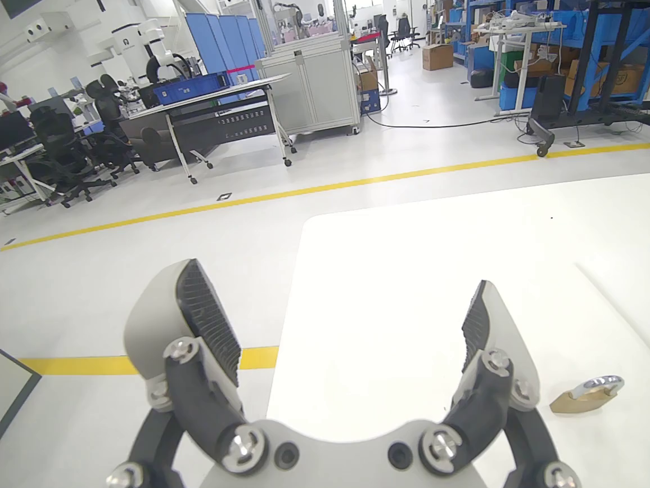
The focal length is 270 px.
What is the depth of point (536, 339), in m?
0.290
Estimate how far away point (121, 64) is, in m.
3.390
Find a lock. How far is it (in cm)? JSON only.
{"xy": [584, 396], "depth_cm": 21.4}
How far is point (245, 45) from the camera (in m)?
5.910
